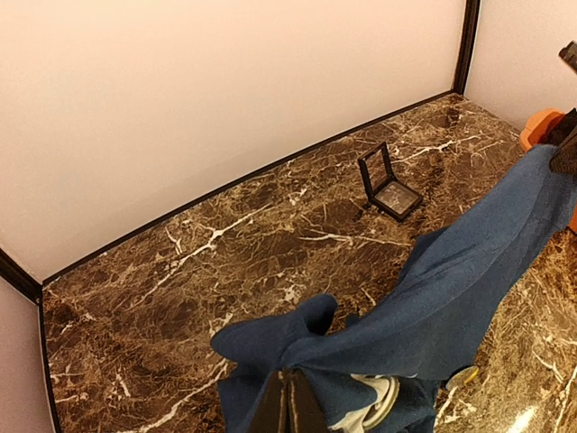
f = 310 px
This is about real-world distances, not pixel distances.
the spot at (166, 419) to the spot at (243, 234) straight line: 29.4 centimetres
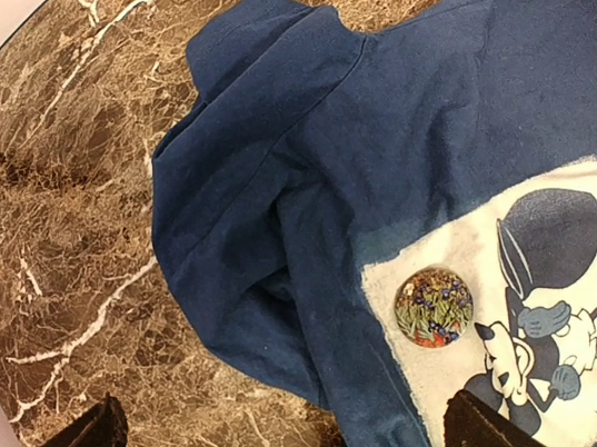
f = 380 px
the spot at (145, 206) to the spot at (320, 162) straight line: 12.4 centimetres
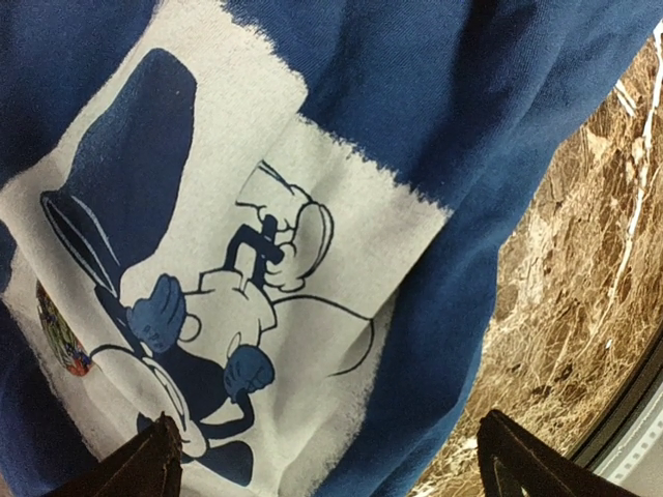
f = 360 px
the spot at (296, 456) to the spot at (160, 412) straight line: 5.2 centimetres
